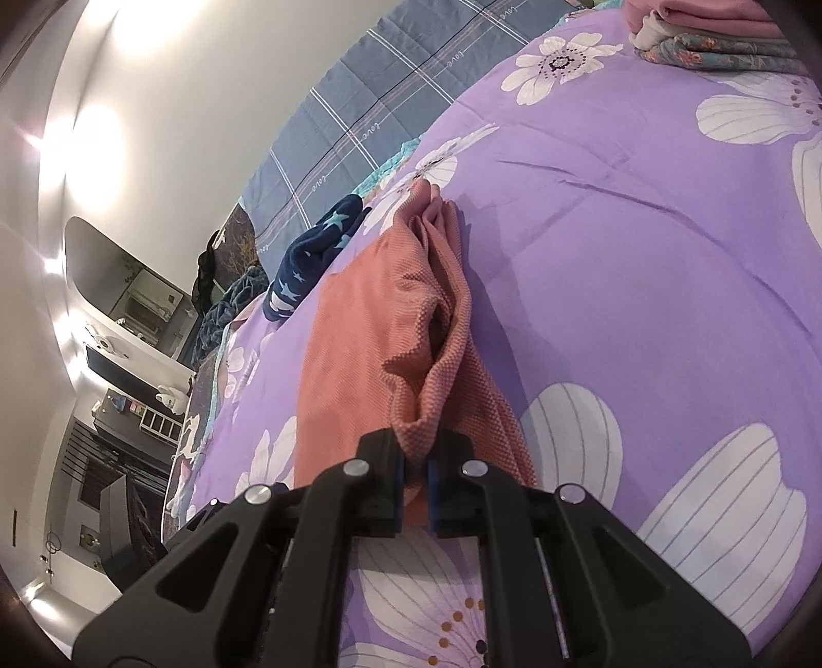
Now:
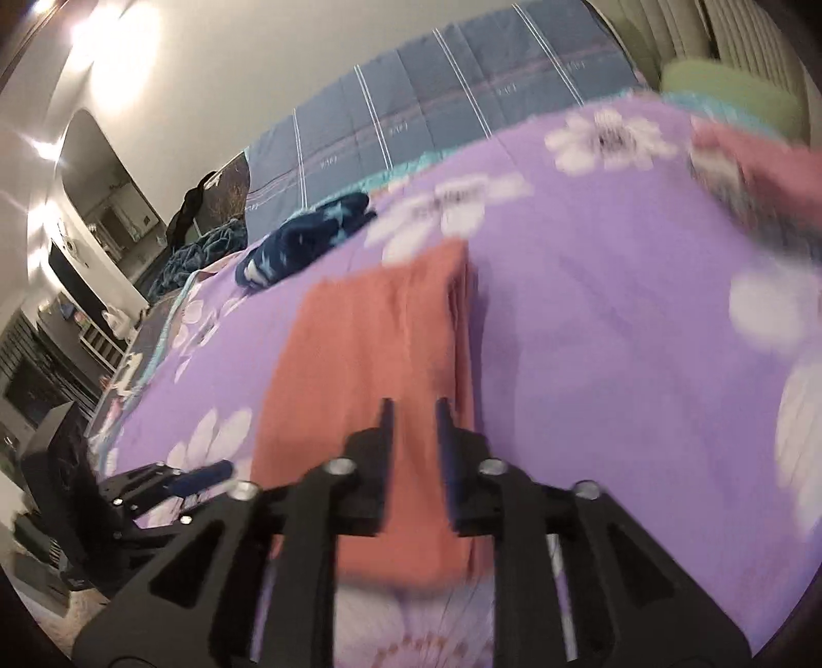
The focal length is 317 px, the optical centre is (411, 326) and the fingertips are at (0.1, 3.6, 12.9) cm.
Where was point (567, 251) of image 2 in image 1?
[538, 159]
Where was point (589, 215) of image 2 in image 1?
[553, 125]
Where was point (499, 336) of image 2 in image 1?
[491, 250]
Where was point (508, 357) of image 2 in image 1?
[505, 263]
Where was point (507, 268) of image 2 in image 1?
[485, 192]
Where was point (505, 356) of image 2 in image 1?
[502, 264]
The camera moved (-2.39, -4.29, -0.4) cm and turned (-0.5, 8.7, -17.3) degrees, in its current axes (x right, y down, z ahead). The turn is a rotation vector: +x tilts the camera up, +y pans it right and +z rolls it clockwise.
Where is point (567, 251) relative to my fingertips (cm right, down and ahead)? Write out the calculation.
Match in image 1: (538, 159)
Lens distortion: too large to triangulate
Estimated depth ≈ 21.9 cm
Right of the camera ≈ 12.1 cm
Down from the camera ≈ -5.8 cm
Offset = (right, down, depth) − fingertips = (12.1, -5.8, 21.9) − (0.1, 3.6, 12.9) = (12.0, -9.4, 9.0) cm
Between the fingers? no
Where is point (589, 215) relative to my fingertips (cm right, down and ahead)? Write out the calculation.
Match in image 1: (553, 125)
Lens distortion: too large to triangulate
Estimated depth ≈ 24.0 cm
Right of the camera ≈ 16.0 cm
Down from the camera ≈ -10.0 cm
Offset = (right, down, depth) − fingertips = (16.0, -10.0, 24.0) − (0.1, 3.6, 12.9) = (15.9, -13.6, 11.1) cm
Between the fingers? no
